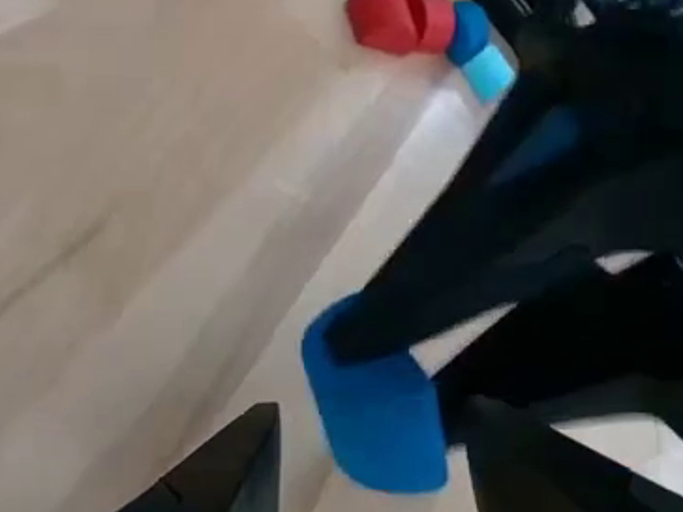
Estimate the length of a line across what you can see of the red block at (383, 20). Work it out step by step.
Actual size ≈ 3.1 cm
Edge pixels: (353, 30), (409, 12)
Size in the image = sqrt((409 - 353)^2 + (30 - 12)^2) = 59 px
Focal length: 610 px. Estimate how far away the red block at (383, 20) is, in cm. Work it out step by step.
Depth = focal length * actual size / size in the image = 610 * 3.1 / 59 = 32.1 cm
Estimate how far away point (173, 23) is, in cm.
25.2
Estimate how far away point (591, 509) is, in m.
0.066
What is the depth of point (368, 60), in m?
0.327
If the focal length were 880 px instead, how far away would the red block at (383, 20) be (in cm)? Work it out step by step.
Depth = focal length * actual size / size in the image = 880 * 3.1 / 59 = 46.2 cm
